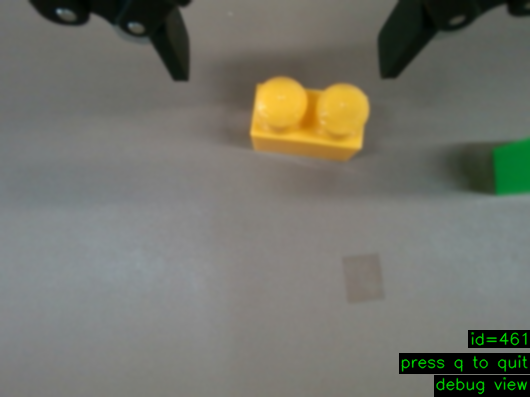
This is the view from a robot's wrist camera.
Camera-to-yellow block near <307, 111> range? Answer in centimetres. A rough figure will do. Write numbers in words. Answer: Eighteen centimetres.
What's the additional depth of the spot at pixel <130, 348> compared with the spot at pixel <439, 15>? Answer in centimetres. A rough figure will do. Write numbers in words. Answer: Eleven centimetres.
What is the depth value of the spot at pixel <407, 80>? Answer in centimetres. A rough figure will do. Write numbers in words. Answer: Twenty-one centimetres.
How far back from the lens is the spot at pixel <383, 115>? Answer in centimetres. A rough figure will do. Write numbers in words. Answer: Twenty-one centimetres.
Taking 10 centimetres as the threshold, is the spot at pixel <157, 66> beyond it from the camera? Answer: Yes.
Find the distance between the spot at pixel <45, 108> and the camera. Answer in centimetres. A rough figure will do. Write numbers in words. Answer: Twenty-two centimetres.
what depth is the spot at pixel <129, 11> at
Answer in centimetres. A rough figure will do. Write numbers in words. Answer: Ten centimetres.
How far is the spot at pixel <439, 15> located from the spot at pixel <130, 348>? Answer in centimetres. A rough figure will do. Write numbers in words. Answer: Twenty-four centimetres.
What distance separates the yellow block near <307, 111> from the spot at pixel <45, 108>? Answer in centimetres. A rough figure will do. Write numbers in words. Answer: Eighteen centimetres.
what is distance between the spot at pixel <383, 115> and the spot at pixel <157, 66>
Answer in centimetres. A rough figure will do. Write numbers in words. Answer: Sixteen centimetres.
